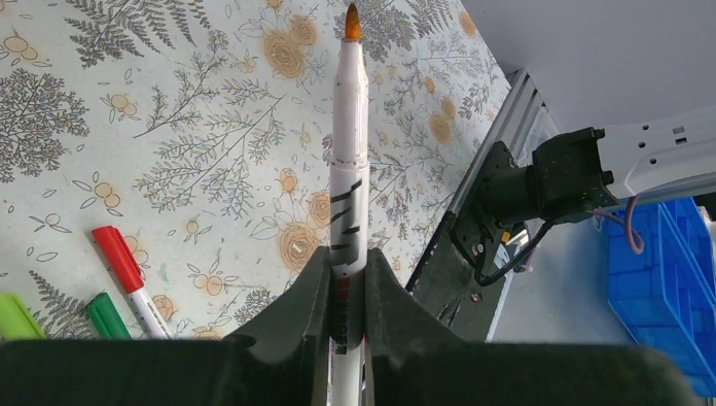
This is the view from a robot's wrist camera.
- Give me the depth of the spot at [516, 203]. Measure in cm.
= 51.2
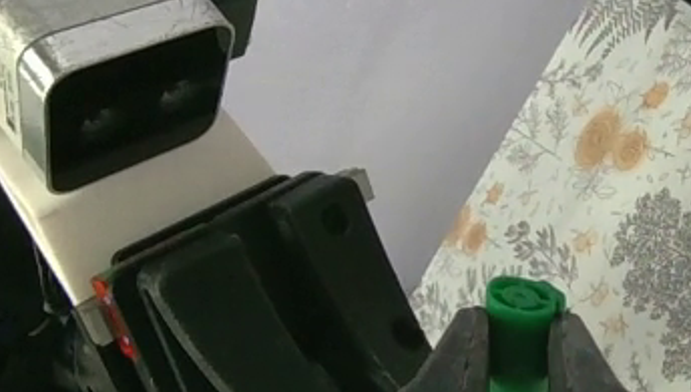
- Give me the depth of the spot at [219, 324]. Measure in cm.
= 19.4
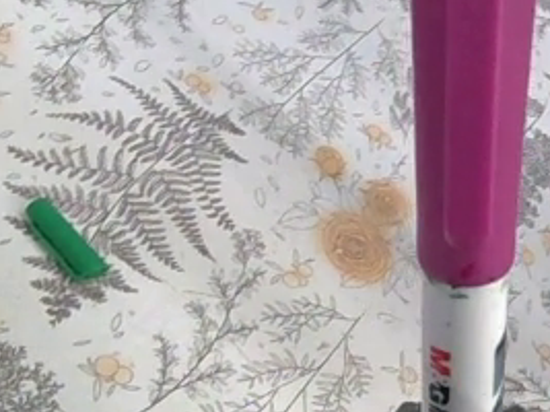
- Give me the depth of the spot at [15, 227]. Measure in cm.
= 41.8
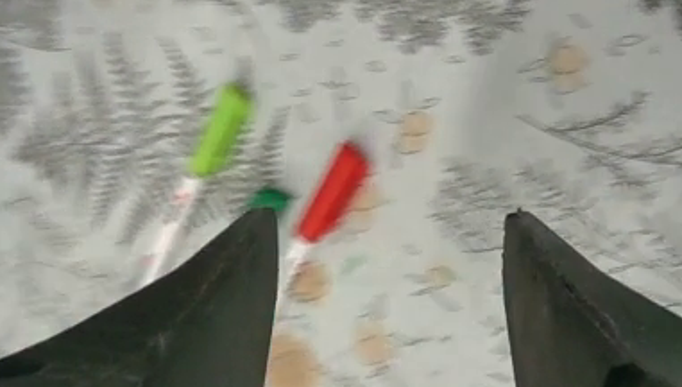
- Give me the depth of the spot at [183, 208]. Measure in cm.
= 34.3
